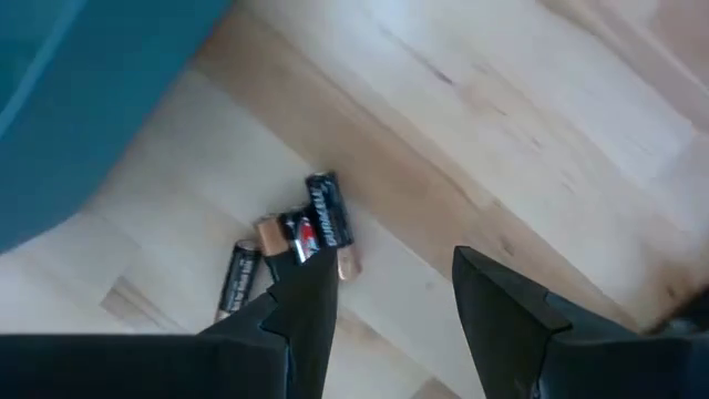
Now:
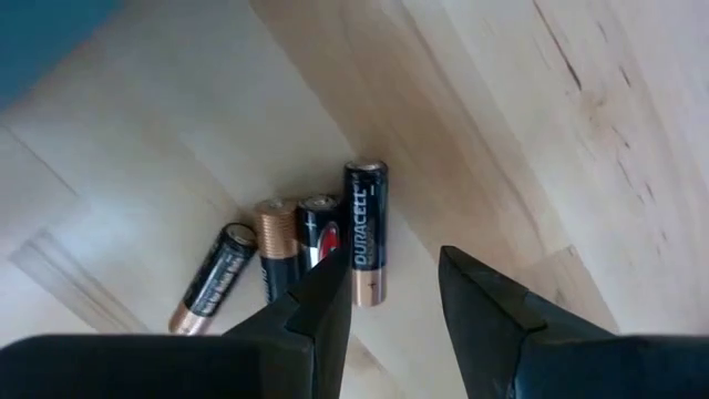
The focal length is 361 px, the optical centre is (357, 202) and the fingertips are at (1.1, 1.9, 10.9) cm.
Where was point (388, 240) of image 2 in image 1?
[350, 223]
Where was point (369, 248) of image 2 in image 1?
[335, 232]
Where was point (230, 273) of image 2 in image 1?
[246, 274]
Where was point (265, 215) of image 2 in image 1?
[259, 225]
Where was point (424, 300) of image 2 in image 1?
[395, 266]
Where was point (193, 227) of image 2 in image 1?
[214, 250]
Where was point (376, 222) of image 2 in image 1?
[334, 211]
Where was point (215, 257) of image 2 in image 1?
[232, 265]
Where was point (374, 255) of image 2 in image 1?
[341, 236]
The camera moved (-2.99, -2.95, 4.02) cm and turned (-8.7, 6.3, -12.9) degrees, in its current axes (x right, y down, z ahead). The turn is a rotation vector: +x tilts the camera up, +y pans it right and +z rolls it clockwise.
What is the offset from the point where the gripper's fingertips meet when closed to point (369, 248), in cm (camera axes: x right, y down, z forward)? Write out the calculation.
Match in image 1: (335, 232)
Lens distortion: small
Corrected for the turn = (335, 232) rotated by (8.7, -6.3, 12.9) degrees = (295, 167)
Shift in y = 167 - 248 = -81 px
Pixels from centre = 167 - 202 = -35 px
Depth = (focal length · move down - pixels from centre · move ahead) / shift = (361 · (-2.95) - (-35) · 4.02) / (-81) = (-1064.95 - (-140.7)) / (-81) = -924.25 / (-81) = 11.4 cm
Right of the camera = (x - centre x) · depth / focal length = (369 - 357) · 11.4 / 361 = 0.4 cm
Down from the camera = (y - centre y) · depth / focal length = (248 - 202) · 11.4 / 361 = 1.5 cm
Offset = (right, down, depth) - fingertips = (0.4, 1.5, 11.4) - (1.1, 1.9, 10.9) = (-0.7, -0.4, 0.5) cm
Would the fingertips close on that exact spot? maybe
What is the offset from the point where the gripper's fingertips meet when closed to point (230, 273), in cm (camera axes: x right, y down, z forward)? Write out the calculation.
Match in image 1: (246, 274)
Lens distortion: small
Corrected for the turn = (246, 274) rotated by (8.7, -6.3, 12.9) degrees = (195, 189)
Shift in y = 189 - 273 = -84 px
Pixels from centre = 189 - 202 = -13 px
Depth = (focal length · move down - pixels from centre · move ahead) / shift = (361 · (-2.95) - (-13) · 4.02) / (-84) = (-1064.95 - (-52.26)) / (-84) = -1012.69 / (-84) = 12.1 cm
Right of the camera = (x - centre x) · depth / focal length = (230 - 357) · 12.1 / 361 = -4.3 cm
Down from the camera = (y - centre y) · depth / focal length = (273 - 202) · 12.1 / 361 = 2.4 cm
Offset = (right, down, depth) - fingertips = (-4.3, 2.4, 12.1) - (1.1, 1.9, 10.9) = (-5.4, 0.5, 1.2) cm
Would the fingertips close on that exact spot? no
